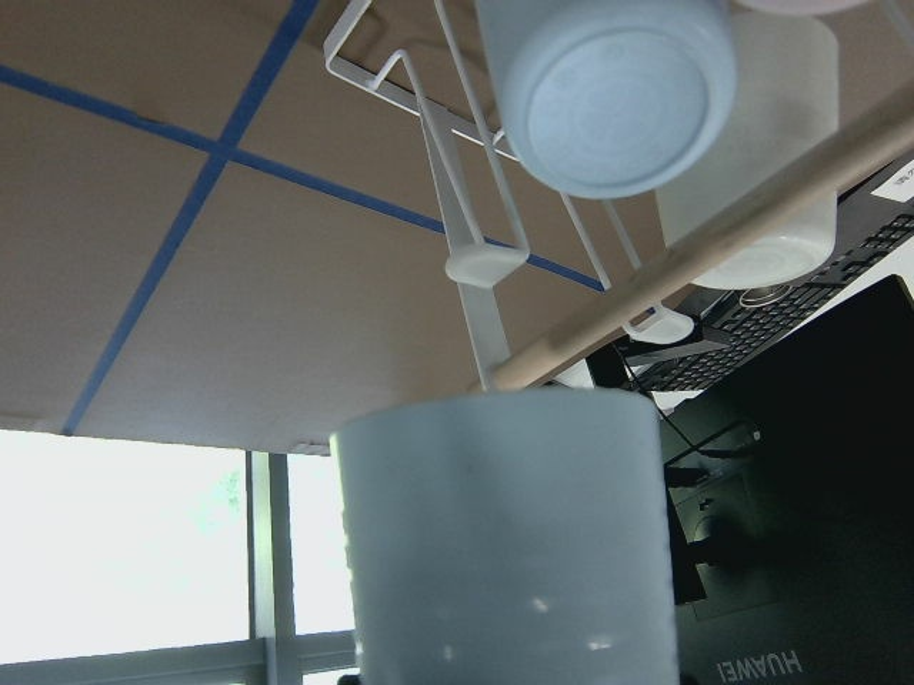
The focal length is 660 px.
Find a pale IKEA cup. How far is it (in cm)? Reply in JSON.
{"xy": [501, 541], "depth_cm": 11.2}
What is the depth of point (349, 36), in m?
0.307
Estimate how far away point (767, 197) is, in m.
0.186
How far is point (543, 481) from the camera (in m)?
0.114
